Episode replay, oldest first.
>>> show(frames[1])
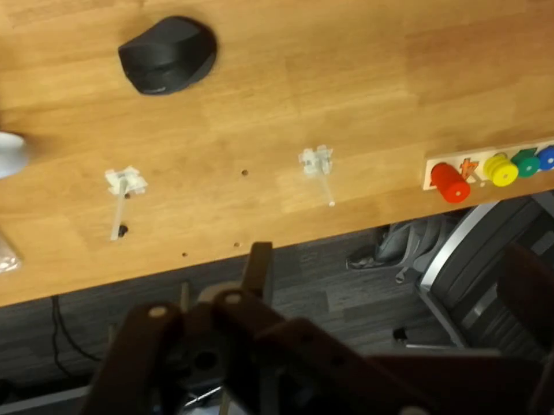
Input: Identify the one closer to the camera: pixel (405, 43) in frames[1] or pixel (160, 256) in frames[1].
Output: pixel (405, 43) in frames[1]
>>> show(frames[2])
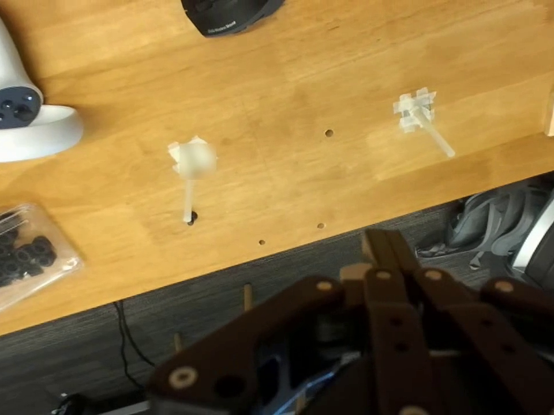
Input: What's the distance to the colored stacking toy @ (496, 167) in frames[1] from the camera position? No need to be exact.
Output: roughly 580mm
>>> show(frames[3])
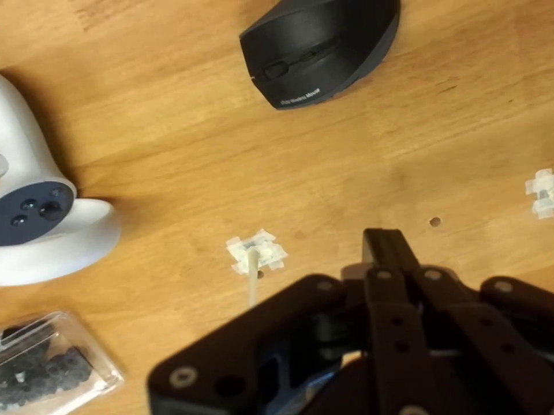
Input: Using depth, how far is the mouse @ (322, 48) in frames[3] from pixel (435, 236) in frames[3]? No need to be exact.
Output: roughly 193mm
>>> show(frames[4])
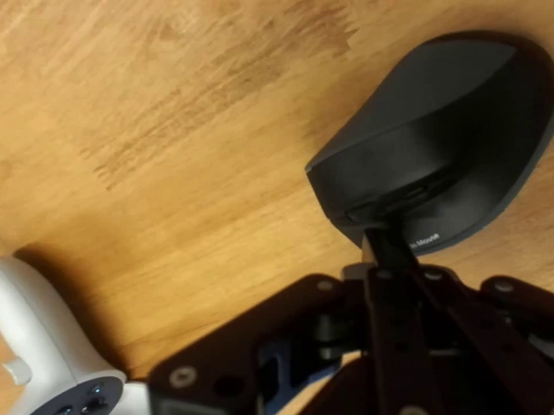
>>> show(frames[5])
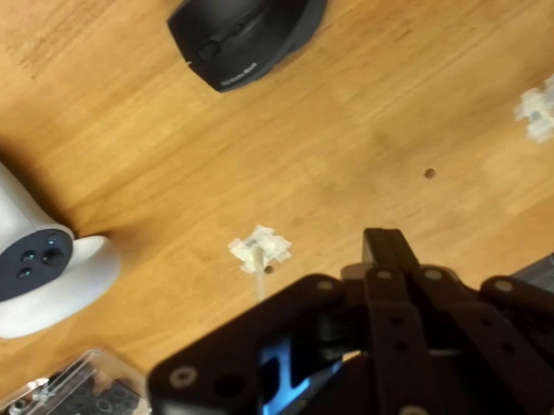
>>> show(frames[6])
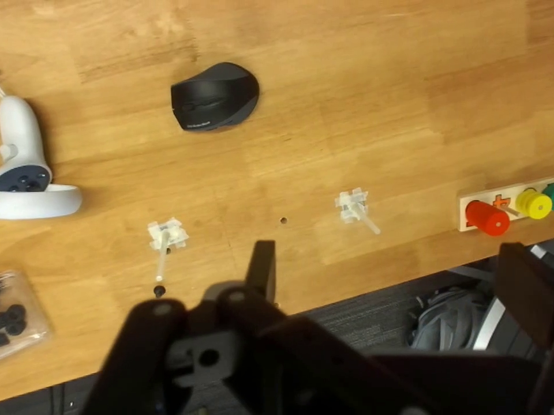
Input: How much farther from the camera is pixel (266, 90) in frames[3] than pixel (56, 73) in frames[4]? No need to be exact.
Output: 85mm
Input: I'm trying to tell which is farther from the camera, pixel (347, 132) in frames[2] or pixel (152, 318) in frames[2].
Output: pixel (152, 318) in frames[2]
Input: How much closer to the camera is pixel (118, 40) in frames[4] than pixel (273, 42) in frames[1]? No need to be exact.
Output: 297mm
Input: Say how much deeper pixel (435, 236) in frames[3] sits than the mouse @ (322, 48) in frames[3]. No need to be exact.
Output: roughly 108mm
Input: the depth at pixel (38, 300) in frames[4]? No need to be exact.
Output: roughly 217mm
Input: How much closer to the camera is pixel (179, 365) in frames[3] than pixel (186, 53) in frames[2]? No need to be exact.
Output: 318mm
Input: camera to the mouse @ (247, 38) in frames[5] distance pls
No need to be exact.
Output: roughly 244mm
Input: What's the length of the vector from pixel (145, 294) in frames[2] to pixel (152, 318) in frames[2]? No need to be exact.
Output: roughly 141mm
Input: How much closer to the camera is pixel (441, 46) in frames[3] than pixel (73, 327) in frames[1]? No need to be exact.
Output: 1546mm
